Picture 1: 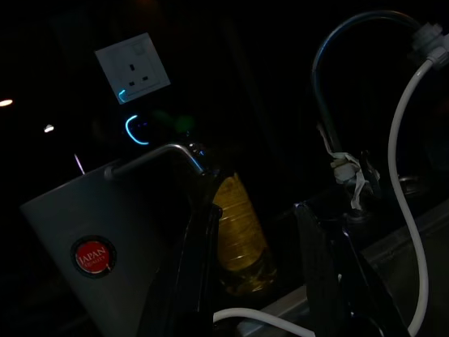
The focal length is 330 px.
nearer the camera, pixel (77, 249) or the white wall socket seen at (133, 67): pixel (77, 249)
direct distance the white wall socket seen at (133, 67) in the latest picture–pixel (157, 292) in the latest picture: 44.7 cm
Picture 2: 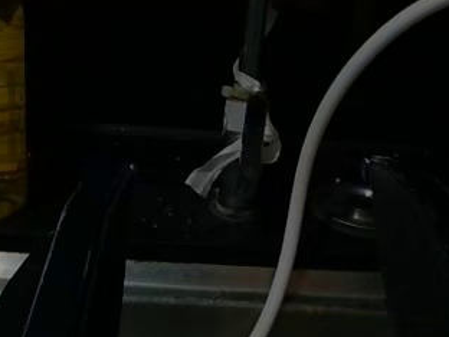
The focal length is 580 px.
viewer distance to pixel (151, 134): 50.2 cm
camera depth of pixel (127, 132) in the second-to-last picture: 46.8 cm
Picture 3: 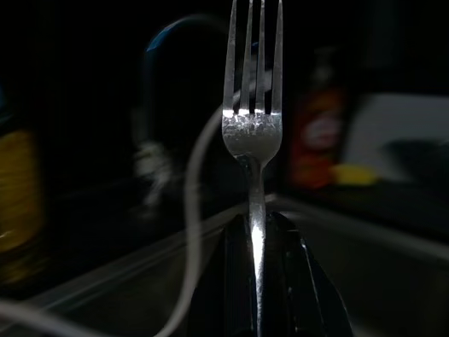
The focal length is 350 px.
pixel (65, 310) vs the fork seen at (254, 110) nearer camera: the fork seen at (254, 110)
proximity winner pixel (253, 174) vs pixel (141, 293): pixel (253, 174)
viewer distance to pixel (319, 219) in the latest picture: 63.9 cm
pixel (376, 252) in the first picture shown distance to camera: 46.6 cm
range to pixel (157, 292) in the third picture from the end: 7.1 cm
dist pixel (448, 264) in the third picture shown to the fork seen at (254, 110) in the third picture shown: 54.6 cm
